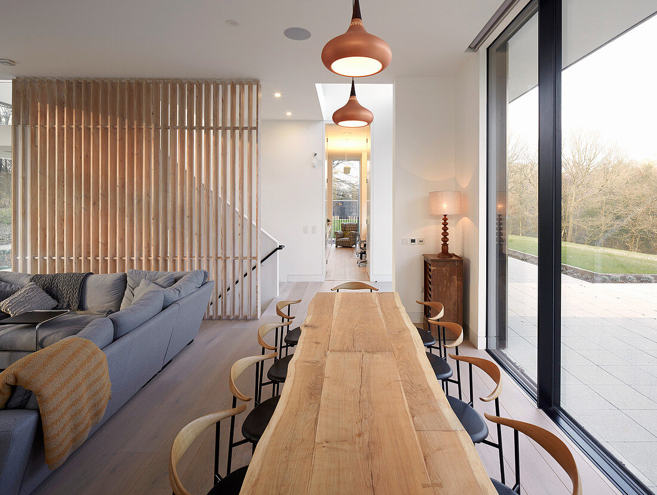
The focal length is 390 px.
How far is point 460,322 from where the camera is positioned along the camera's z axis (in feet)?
14.7

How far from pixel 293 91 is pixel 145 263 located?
10.7 ft

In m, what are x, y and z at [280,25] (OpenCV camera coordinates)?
(-0.45, -2.10, 3.68)

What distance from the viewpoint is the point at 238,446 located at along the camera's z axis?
2.40 metres

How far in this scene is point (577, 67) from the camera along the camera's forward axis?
244 centimetres

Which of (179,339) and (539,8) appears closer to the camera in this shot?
(539,8)

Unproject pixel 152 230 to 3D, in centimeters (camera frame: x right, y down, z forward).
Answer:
(-237, -23, 524)

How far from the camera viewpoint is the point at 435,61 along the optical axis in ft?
14.8

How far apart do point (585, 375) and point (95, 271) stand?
5551 mm

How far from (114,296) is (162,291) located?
107 centimetres

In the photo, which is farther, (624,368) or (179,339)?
(179,339)

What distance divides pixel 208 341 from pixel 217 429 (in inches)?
123

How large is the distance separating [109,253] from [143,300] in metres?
2.45

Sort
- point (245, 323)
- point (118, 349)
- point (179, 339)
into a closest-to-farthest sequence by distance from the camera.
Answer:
point (118, 349) < point (179, 339) < point (245, 323)

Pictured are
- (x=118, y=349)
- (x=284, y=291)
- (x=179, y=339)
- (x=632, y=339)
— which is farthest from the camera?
(x=284, y=291)

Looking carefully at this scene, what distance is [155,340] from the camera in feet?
10.4

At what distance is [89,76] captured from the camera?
5.09 meters

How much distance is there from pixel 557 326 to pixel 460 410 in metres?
1.31

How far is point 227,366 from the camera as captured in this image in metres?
3.69

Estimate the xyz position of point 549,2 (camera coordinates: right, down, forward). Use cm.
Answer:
(157, -174, 276)

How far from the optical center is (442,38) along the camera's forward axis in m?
3.91

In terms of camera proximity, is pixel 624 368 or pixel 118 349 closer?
pixel 624 368

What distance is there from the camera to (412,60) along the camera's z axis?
14.6 ft
